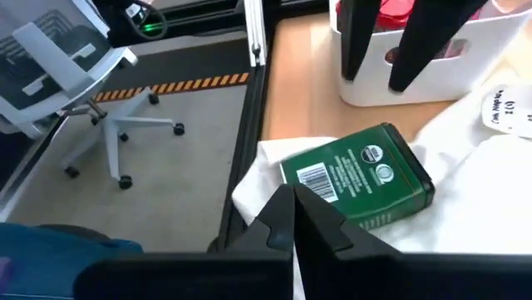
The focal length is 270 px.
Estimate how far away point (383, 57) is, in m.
0.214
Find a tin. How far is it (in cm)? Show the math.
Location: (358, 177)
Edges: (341, 138), (375, 228)
Size in pixels = √((375 − 341)² + (228 − 138)²) = 96 px
Real size ≈ 6.2 cm
Distance = focal length × real size / size in pixels = 270 × 6.2 / 96 = 17.4 cm
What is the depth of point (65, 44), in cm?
101.9
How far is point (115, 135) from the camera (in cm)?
143.9
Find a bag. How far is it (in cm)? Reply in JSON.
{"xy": [465, 200], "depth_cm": 14.9}
